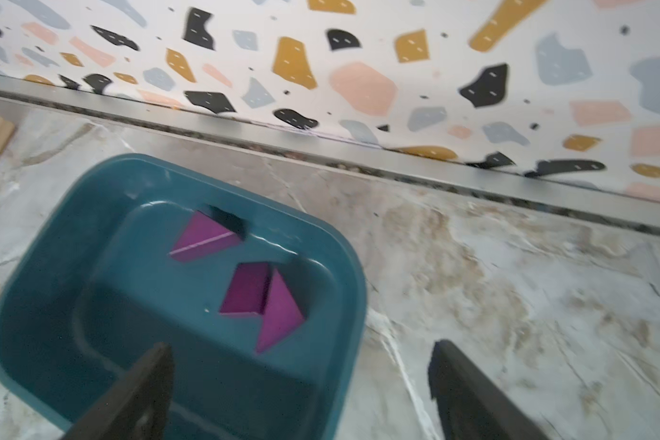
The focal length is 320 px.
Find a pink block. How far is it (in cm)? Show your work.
Location: (283, 317)
Endpoints: (264, 310), (303, 319)
Size in the image = √((303 - 264)² + (319 - 310)²) = 40 px
True size ≈ 3.0 cm
Distance = focal length × true size / size in the image = 320 × 3.0 / 40 = 24.0 cm
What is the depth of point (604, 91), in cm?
21.1
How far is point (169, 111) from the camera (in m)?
0.384
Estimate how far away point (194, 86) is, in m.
0.343
